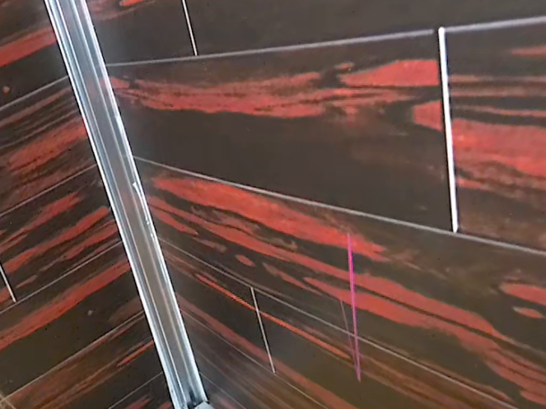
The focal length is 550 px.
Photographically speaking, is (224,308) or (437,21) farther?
(224,308)

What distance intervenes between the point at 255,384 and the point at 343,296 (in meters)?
0.263

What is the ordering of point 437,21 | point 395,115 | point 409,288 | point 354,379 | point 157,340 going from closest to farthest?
point 437,21 → point 395,115 → point 409,288 → point 354,379 → point 157,340

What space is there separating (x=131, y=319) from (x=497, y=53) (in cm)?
61.8

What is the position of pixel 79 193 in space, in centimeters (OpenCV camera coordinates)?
(-25.9, -1.8, 73.0)

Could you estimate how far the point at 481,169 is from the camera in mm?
368

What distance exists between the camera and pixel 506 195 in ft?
1.192

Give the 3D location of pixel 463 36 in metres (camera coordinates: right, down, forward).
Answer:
(0.088, -0.077, 0.344)

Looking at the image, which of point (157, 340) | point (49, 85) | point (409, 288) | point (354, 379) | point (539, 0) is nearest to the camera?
point (539, 0)

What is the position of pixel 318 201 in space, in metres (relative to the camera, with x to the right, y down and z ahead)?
(0.030, 0.000, 0.479)

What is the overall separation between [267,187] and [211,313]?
264 mm

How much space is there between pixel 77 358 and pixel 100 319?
0.065 m

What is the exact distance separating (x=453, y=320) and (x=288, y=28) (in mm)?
217

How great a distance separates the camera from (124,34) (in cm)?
61.1

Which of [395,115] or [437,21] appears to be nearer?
[437,21]

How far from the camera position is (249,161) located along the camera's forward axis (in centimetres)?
52.6

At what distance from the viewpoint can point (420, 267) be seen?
43.0cm

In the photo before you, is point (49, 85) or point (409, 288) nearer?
point (409, 288)

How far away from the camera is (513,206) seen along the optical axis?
0.364m

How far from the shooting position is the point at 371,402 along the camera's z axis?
53.4 cm

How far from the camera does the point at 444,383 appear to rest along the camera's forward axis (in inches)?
18.00

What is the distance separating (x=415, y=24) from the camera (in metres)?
0.361

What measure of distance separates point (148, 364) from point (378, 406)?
43.3 centimetres
